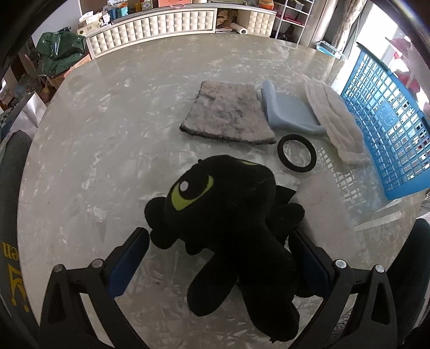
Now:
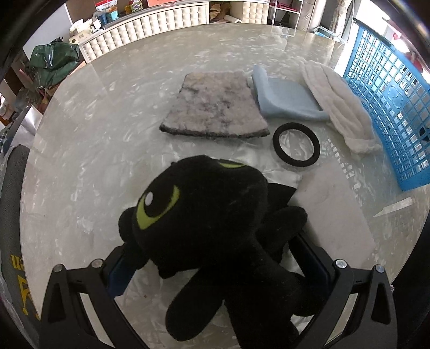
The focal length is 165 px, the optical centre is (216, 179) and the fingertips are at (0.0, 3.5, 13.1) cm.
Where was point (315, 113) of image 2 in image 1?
[313, 127]
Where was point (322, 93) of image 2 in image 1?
[321, 111]
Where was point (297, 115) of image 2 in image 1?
[298, 128]
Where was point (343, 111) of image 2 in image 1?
[338, 127]
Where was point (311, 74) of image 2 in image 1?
[313, 92]
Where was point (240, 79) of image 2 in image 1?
[252, 92]
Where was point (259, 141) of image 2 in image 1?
[265, 148]
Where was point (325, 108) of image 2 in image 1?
[323, 123]
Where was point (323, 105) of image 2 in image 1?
[321, 121]
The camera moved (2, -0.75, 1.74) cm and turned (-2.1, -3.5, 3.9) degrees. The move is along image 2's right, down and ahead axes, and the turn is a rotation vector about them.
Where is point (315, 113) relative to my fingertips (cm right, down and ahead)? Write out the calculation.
In image 1: (313, 127)
Lens distortion: too large to triangulate
Depth by eye: about 14.1 cm
Right of the camera: about 10.4 cm
Down from the camera: about -7.0 cm
From the fingertips = (right, down, depth) - fingertips = (10.4, -7.0, 14.1) - (0.0, 3.5, 13.1) = (10.4, -10.5, 1.0) cm
Would the fingertips close on that exact spot? no
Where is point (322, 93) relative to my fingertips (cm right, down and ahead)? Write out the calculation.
In image 1: (321, 111)
Lens distortion: too large to triangulate
Depth by eye: about 14.7 cm
Right of the camera: about 12.7 cm
Down from the camera: about -10.3 cm
From the fingertips = (right, down, depth) - fingertips = (12.7, -10.3, 14.7) - (0.0, 3.5, 13.1) = (12.7, -13.8, 1.6) cm
Would the fingertips close on that exact spot? no
